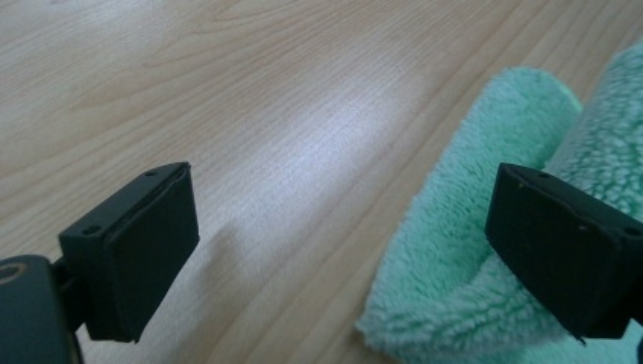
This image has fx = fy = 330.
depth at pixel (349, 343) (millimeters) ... 116
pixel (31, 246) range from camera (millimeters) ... 115
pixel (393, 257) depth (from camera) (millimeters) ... 110
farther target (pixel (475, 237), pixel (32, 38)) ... pixel (32, 38)
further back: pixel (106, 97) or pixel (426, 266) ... pixel (106, 97)
